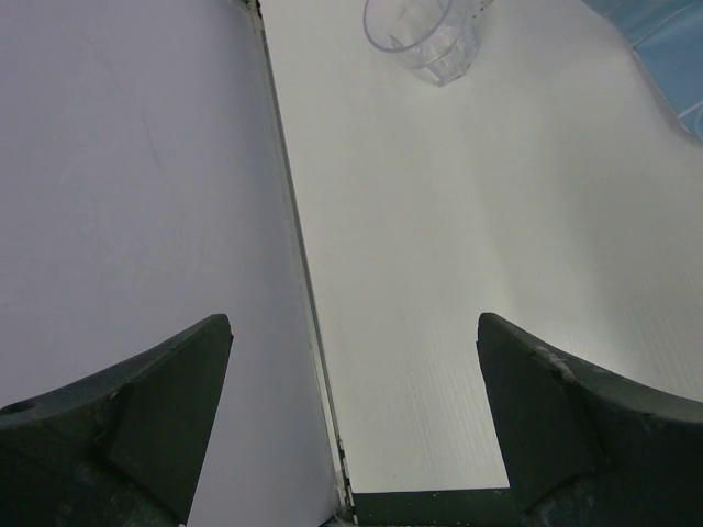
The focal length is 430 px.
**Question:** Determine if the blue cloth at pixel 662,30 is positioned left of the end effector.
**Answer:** No.

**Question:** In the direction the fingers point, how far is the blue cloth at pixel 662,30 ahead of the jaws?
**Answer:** About 0.262 metres.

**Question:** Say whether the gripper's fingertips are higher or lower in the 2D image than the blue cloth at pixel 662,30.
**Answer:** Lower.

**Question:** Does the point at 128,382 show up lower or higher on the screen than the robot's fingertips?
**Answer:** Lower.

